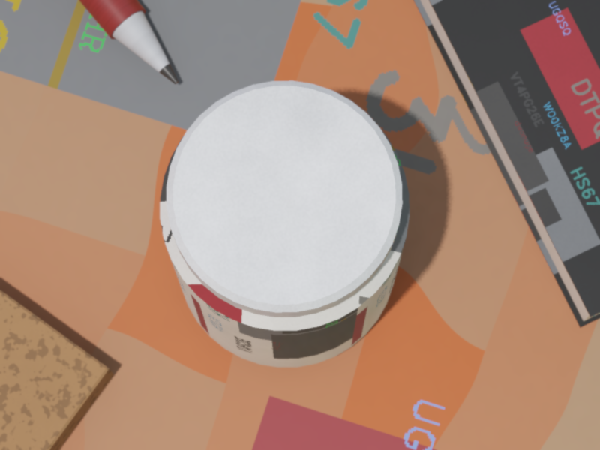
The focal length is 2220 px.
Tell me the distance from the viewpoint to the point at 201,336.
76.8 centimeters

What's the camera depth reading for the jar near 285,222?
64.9 centimeters

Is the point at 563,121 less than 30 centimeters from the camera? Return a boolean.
False

